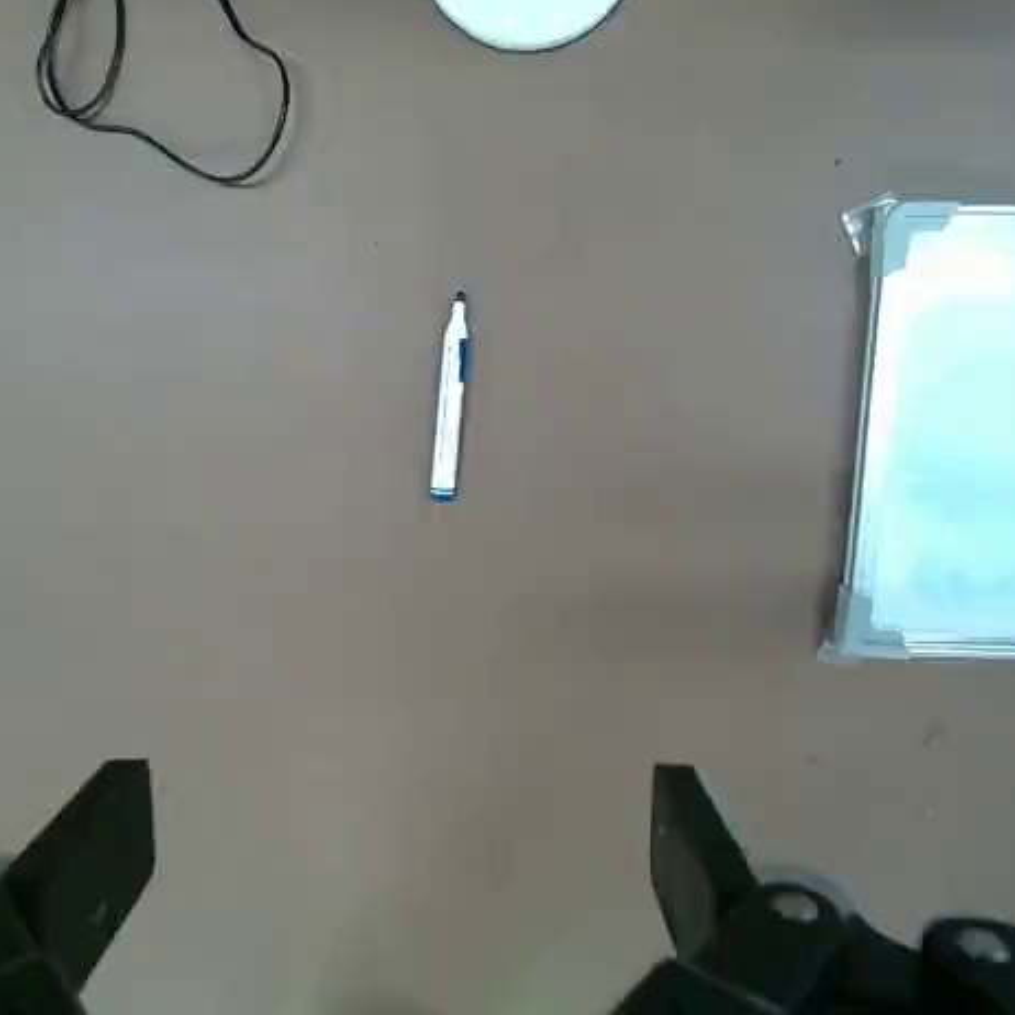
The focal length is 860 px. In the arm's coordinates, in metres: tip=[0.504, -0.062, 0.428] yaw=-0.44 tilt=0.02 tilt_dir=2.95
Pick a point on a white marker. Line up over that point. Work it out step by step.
White marker: at (455, 335)
Spot straight below the gripper: (463, 491)
Error right in the image ~ -0.005 m
Error up in the image ~ 0.104 m
Image right, in the arm's axes = (cos(yaw), sin(yaw)) = (cos(-0.44), sin(-0.44)) = (0.905, -0.426)
Image up, in the arm's axes = (-sin(yaw), cos(yaw)) = (0.426, 0.905)
Move = error right * image right + error up * image up = -0.005 * (0.905, -0.426) + 0.104 * (0.426, 0.905) = (0.040, 0.096) m
Goal = tip + move = (0.504, -0.062) + (0.040, 0.096) = (0.544, 0.034) m
Length of the move = sqrt(0.040**2 + 0.096**2) = 0.104 m
Already lined up (within 0.02 m)? 0.104 >= 0.02, so no
